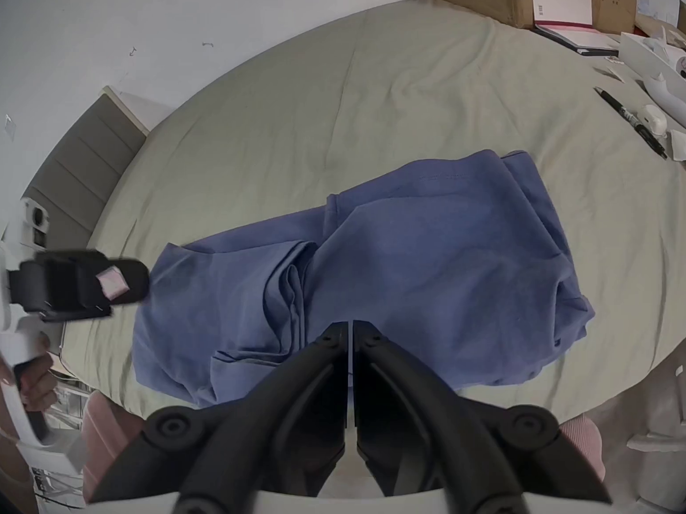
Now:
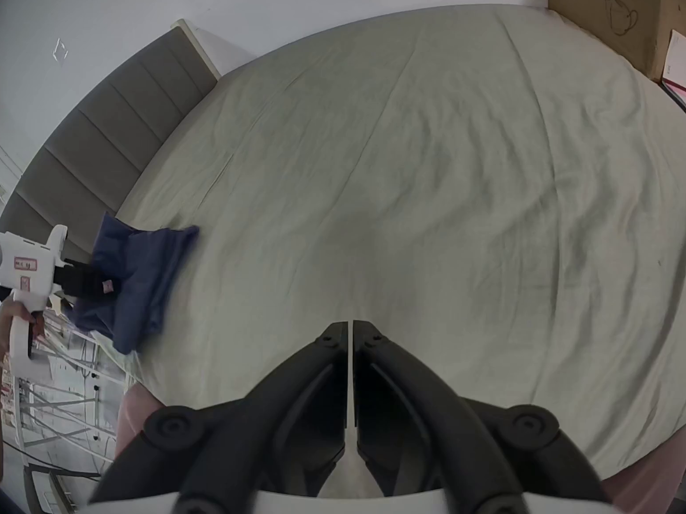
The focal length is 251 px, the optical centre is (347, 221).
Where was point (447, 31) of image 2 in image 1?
[307, 52]
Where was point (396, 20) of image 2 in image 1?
[277, 50]
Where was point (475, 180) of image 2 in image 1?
[261, 190]
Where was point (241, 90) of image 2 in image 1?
[158, 146]
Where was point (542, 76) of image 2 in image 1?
[365, 69]
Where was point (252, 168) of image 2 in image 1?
[151, 215]
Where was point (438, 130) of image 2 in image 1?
[252, 155]
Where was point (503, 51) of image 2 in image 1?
[342, 58]
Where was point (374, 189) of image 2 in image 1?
[204, 215]
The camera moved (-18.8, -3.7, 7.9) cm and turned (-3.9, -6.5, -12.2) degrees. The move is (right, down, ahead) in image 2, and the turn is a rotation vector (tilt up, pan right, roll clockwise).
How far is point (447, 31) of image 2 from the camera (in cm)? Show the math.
In image 1: (307, 52)
Lens distortion: too large to triangulate
Depth by eye ≈ 47.2 cm
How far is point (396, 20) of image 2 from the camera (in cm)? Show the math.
In image 1: (277, 50)
Lens distortion: too large to triangulate
Depth by eye ≈ 63.1 cm
